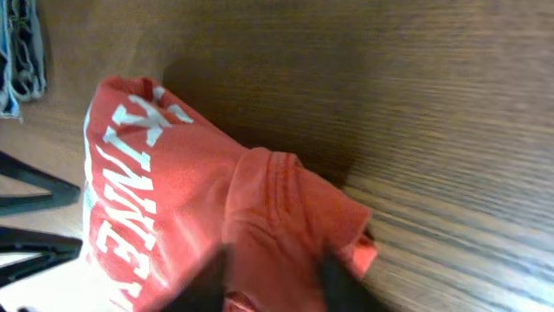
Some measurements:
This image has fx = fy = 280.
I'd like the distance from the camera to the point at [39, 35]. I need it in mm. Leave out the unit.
294

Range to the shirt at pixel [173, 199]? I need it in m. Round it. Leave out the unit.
0.14

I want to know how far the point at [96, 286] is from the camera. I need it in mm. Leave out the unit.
306

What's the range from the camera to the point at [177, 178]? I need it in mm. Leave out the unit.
133

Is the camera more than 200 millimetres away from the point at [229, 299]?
No

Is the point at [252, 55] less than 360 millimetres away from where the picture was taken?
Yes

